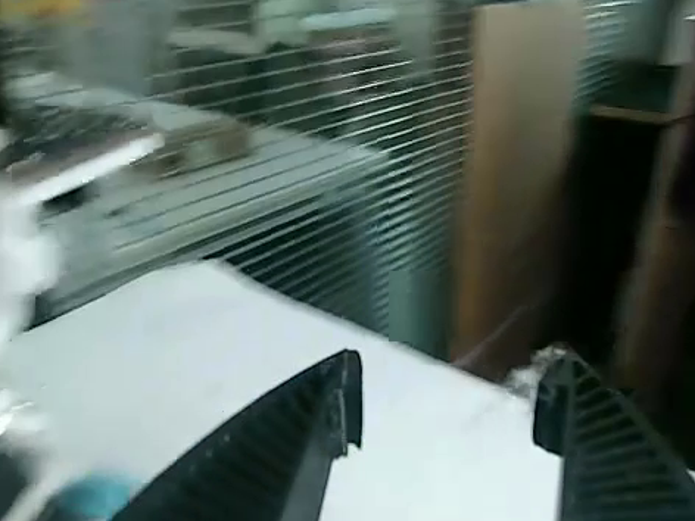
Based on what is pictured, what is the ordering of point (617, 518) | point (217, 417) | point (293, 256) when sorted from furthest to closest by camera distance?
point (293, 256) > point (217, 417) > point (617, 518)

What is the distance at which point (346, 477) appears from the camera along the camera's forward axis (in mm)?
484

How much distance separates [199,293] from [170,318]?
5.6 centimetres

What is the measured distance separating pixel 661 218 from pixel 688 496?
1.152m

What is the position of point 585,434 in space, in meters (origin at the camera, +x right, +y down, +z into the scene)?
(0.037, 0.027, 0.099)

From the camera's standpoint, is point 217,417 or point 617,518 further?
point 217,417

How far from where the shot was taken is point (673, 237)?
112.4 centimetres

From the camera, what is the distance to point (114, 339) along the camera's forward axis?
0.666 metres

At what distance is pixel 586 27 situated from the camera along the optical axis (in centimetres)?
140.1

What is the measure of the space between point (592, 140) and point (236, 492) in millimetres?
1627

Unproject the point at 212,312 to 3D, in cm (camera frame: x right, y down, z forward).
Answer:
(-14.0, 5.5, 70.6)

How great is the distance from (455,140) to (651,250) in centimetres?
40.2

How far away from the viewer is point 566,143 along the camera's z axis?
146.5 cm

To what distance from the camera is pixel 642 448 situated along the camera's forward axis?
96 mm

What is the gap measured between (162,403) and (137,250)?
0.976 ft

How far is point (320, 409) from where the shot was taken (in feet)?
0.375

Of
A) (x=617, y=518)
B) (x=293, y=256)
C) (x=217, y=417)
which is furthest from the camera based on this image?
(x=293, y=256)

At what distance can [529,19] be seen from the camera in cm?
123.1

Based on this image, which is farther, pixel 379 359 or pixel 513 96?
pixel 513 96

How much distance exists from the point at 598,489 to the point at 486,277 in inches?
49.31

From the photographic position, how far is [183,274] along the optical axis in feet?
2.573

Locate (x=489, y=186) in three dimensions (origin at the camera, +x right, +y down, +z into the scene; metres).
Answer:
(0.272, -0.143, 1.254)
